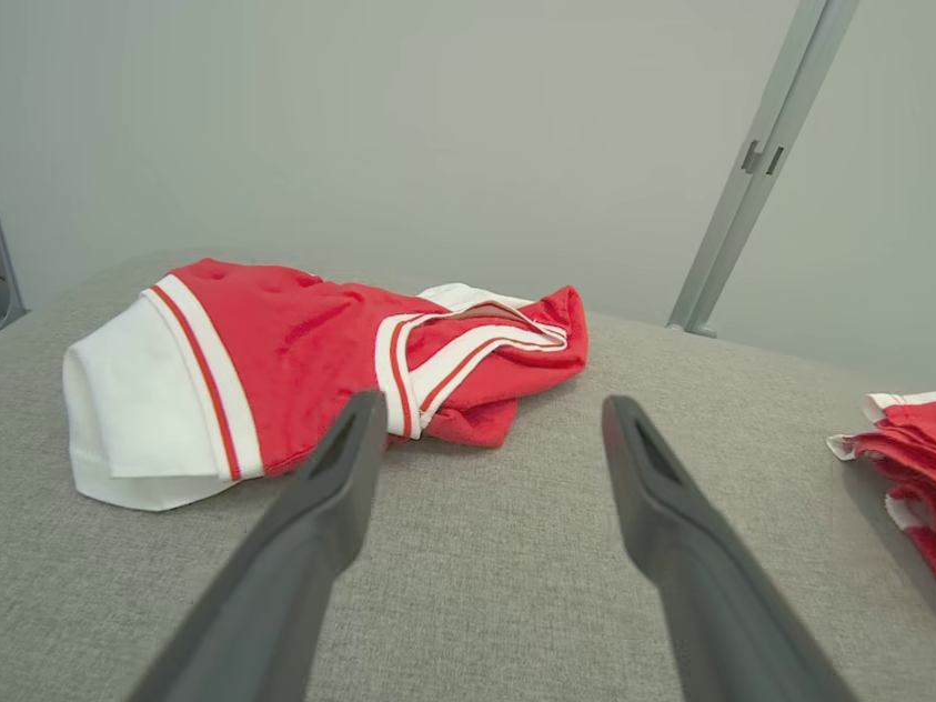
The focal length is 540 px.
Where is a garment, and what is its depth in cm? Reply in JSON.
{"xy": [213, 381], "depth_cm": 22.3}
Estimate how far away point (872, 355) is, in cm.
81.1
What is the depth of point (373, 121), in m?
0.64
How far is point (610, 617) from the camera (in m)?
0.21
